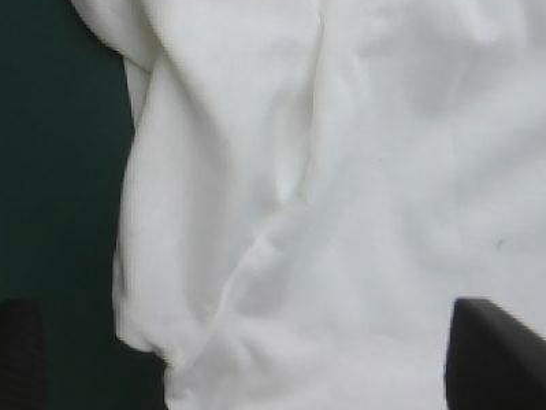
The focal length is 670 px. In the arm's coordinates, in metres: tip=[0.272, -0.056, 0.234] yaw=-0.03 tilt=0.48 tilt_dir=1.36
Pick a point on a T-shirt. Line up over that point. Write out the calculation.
T-shirt: at (409, 81)
Going straight down, the gripper lands at: (216, 290)
Offset right in the picture ≈ 0.085 m
Offset up in the picture ≈ 0.084 m
Picture right, in the arm's axes = (cos(yaw), sin(yaw)) = (cos(-0.03), sin(-0.03)) = (1.000, -0.030)
Picture up, in the arm's axes = (-sin(yaw), cos(yaw)) = (0.030, 1.000)
Move = offset right × picture right + offset up × picture up = 0.085 × (1.000, -0.030) + 0.084 × (0.030, 1.000) = (0.088, 0.081) m
Target = tip + move = (0.272, -0.056) + (0.088, 0.081) = (0.360, 0.025) m
Length of the move = √(0.088² + 0.081²) = 0.120 m
Lined up already (within 0.02 m)? 0.120 ≥ 0.02, so no
